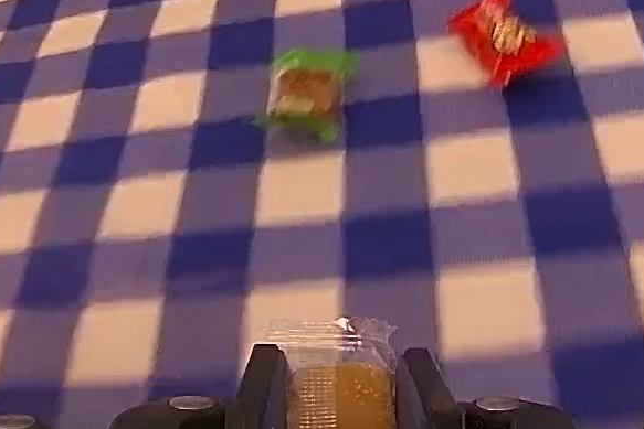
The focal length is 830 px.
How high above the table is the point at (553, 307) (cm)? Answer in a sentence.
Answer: Its height is 0.0 centimetres.
